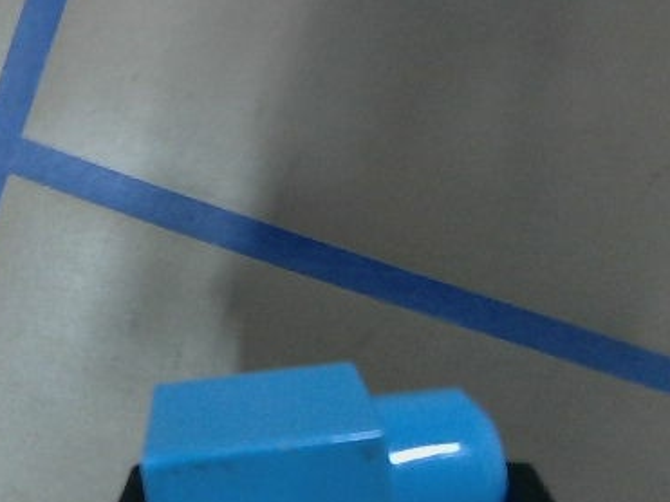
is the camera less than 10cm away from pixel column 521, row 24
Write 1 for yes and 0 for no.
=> 0
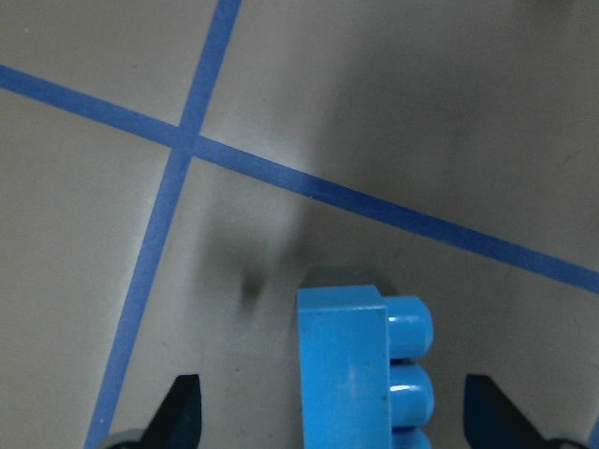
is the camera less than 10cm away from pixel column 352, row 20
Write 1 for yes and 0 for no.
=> 0
